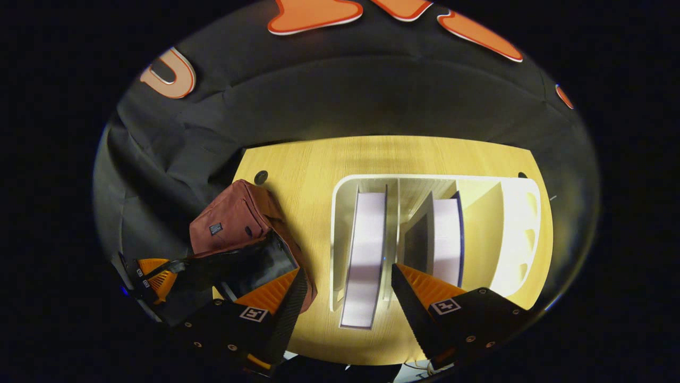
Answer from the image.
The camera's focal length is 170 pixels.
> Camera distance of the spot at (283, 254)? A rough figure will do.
Looks like 35 centimeters.
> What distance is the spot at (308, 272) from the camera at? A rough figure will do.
I'd say 37 centimeters.
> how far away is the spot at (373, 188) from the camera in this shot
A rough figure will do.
25 centimeters.
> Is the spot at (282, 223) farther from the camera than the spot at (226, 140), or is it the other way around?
The spot at (226, 140) is deeper.
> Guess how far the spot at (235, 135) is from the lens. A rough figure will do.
45 centimeters, roughly.
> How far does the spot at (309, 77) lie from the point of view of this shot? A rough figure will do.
Around 22 centimeters.
